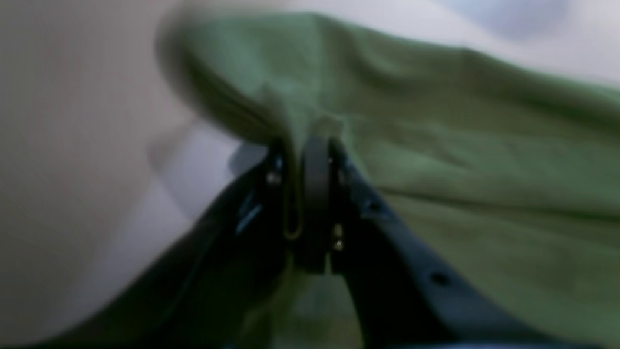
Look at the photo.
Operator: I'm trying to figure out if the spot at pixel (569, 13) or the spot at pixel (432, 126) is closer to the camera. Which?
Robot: spot at pixel (432, 126)
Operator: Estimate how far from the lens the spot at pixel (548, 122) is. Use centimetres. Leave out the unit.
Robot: 18.4
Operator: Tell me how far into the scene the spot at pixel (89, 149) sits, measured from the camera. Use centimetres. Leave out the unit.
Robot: 20.0
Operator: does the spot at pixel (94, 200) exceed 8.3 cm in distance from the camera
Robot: Yes.
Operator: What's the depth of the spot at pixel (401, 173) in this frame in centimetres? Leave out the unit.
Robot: 17.2
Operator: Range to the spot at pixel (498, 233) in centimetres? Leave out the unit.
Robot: 17.1
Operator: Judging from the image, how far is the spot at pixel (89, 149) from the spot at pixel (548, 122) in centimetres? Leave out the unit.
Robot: 27.8
